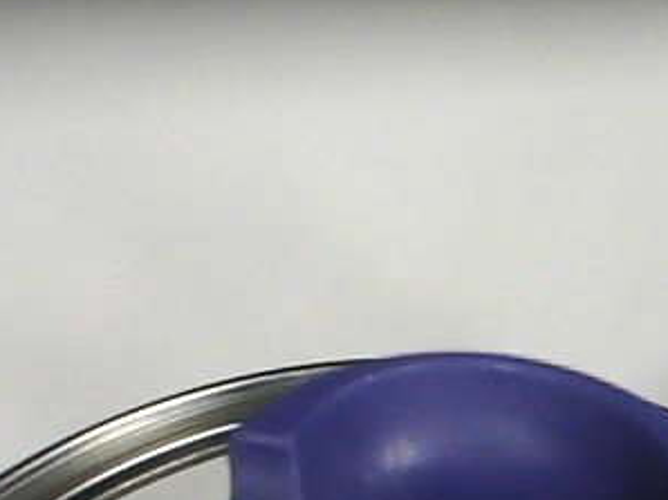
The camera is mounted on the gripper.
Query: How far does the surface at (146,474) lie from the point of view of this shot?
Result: 18.1 cm.
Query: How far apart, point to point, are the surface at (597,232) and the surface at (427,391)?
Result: 36.0 cm.
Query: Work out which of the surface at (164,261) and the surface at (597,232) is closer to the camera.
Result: The surface at (164,261).
